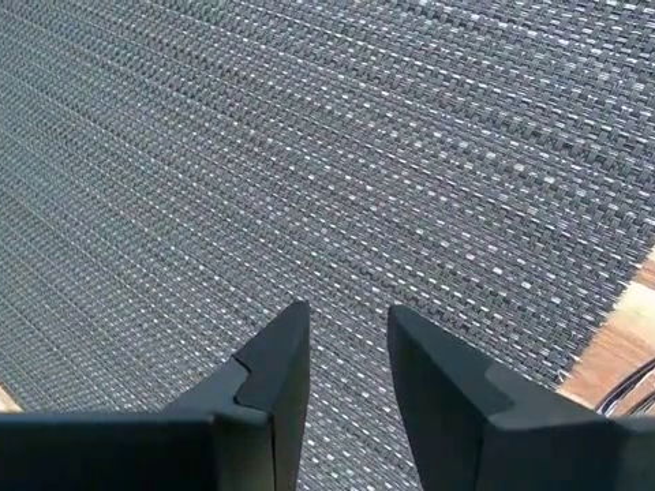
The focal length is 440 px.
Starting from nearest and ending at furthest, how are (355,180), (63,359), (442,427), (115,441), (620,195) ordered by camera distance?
(115,441) → (442,427) → (620,195) → (355,180) → (63,359)

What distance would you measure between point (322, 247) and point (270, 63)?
0.284ft

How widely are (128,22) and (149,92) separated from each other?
0.04 m

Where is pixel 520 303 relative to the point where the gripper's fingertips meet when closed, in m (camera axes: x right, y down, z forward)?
(0.064, 0.002, 0.054)

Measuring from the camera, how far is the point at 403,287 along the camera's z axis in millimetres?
181

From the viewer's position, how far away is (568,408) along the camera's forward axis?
61mm

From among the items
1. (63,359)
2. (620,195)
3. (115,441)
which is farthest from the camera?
(63,359)

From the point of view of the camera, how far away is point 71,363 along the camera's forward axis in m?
0.27

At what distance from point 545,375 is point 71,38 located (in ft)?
0.98

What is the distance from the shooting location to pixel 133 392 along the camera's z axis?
9.75 inches

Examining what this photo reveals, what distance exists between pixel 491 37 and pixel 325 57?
66mm

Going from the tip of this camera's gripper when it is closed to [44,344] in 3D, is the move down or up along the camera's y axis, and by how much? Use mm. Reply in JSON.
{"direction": "down", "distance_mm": 46}

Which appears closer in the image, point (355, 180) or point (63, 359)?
point (355, 180)

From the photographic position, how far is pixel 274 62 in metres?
0.20

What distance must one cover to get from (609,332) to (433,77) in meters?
0.11

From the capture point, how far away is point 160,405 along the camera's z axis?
0.24m

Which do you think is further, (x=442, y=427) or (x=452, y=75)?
(x=452, y=75)

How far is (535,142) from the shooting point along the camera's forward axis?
15.9cm

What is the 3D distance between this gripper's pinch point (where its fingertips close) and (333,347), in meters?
0.09

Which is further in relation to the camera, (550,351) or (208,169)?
(208,169)

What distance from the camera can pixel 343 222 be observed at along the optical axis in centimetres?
19.0

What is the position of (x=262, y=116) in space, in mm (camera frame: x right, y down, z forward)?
(-30, -59, 203)

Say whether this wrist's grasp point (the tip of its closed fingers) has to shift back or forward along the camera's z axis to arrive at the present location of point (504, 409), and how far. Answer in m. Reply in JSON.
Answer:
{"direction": "back", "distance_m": 0.050}

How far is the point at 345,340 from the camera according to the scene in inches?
7.57

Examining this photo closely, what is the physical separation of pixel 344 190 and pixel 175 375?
0.14 metres

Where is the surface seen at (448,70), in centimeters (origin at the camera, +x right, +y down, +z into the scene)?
(4.6, -6.6, 17.0)

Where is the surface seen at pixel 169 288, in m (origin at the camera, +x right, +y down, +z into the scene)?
(-0.084, 0.023, 0.232)
